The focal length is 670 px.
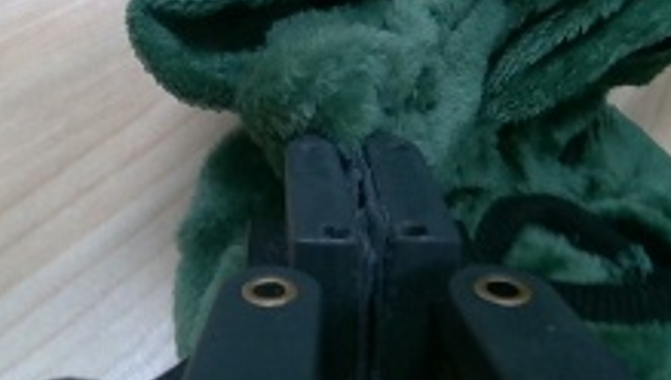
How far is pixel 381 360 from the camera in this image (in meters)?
0.083

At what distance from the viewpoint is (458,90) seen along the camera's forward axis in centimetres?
14.6

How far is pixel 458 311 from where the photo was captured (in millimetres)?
71

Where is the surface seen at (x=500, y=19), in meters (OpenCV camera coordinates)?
(0.038, -0.040, 0.156)

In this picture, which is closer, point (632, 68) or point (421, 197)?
point (421, 197)

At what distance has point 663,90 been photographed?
0.826ft

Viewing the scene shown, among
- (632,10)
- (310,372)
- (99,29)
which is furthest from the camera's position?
(99,29)

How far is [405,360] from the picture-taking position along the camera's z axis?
0.082m

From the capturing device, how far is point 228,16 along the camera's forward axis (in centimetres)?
14.0

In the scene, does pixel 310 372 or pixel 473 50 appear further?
pixel 473 50

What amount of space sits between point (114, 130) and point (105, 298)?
0.055 meters

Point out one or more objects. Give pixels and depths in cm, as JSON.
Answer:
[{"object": "pinched fleece", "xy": [350, 96], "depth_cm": 10.1}]

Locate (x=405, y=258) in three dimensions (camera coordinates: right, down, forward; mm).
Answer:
(8, 8, 79)

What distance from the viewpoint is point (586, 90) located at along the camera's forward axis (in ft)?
0.598

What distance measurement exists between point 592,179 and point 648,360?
0.195 ft

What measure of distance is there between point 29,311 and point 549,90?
146mm

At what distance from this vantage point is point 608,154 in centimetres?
20.7

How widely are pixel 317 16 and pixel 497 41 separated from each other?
0.048m
